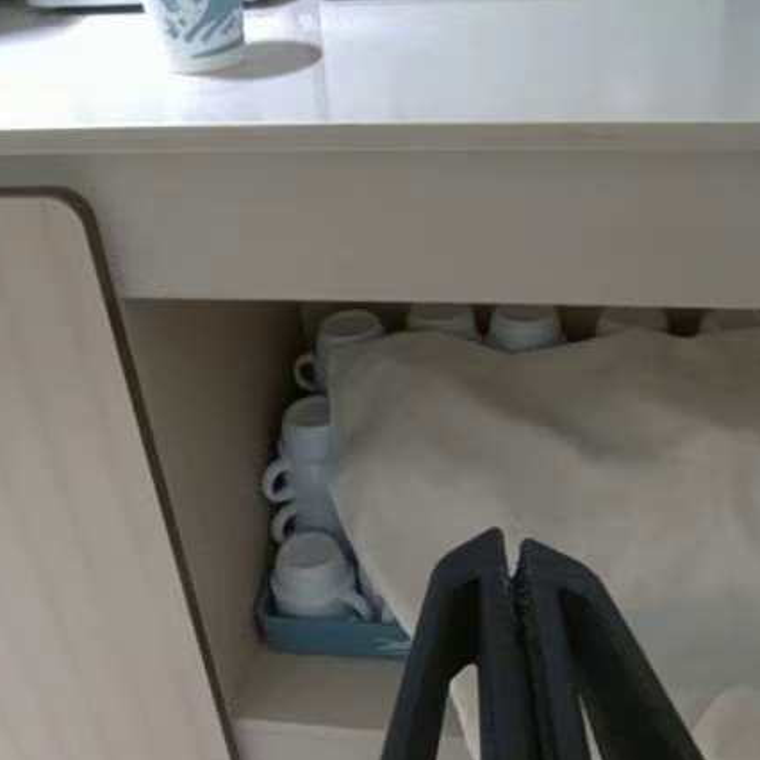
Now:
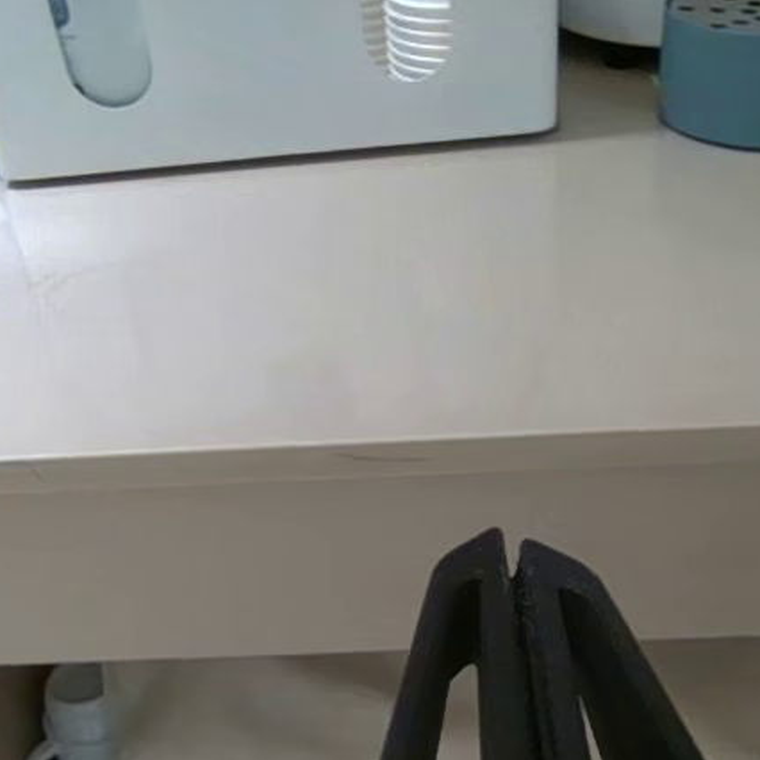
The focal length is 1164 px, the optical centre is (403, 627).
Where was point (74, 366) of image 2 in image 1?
[382, 86]
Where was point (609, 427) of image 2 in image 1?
[741, 123]
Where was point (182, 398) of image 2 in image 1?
[456, 102]
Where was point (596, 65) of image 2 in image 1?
out of view
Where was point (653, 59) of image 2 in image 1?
out of view
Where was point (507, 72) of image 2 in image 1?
out of view
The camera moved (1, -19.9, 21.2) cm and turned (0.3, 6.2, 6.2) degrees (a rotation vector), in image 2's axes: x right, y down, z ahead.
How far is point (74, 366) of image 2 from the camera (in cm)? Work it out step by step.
In image 1: (382, 86)
Lens distortion: small
Corrected for the turn = (382, 86) rotated by (-0.3, -6.2, -6.2) degrees = (197, 100)
Shift in y = 100 - 366 = -266 px
Pixels from centre = 100 - 627 = -527 px
Depth = (focal length × move down - pixels from centre × move ahead) / shift = (1164 × (-19.9) - (-527) × 21.2) / (-266) = (-23163.6 - (-11172.4)) / (-266) = -11991.2 / (-266) = 45.1 cm
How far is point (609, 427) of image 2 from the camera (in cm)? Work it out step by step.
In image 1: (741, 123)
Lens distortion: small
Corrected for the turn = (741, 123) rotated by (-0.3, -6.2, -6.2) degrees = (554, 115)
Shift in y = 115 - 427 = -312 px
Pixels from centre = 115 - 627 = -512 px
Depth = (focal length × move down - pixels from centre × move ahead) / shift = (1164 × (-19.9) - (-512) × 21.2) / (-312) = (-23163.6 - (-10854.4)) / (-312) = -12309.2 / (-312) = 39.5 cm
